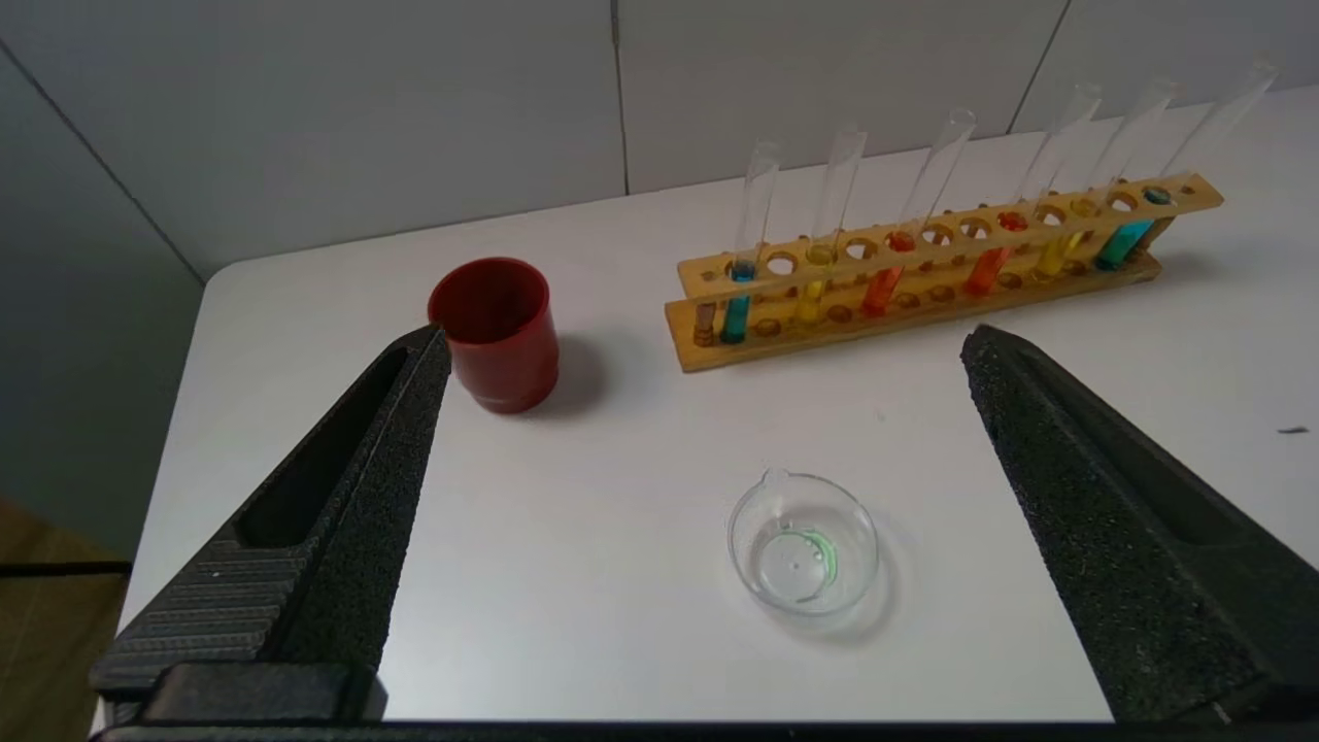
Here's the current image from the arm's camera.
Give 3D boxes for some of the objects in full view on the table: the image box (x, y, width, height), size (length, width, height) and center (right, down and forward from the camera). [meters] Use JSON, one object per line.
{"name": "red cup", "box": [428, 258, 131, 155], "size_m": [0.087, 0.078, 0.087], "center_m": [-0.111, -0.023, 0.474]}

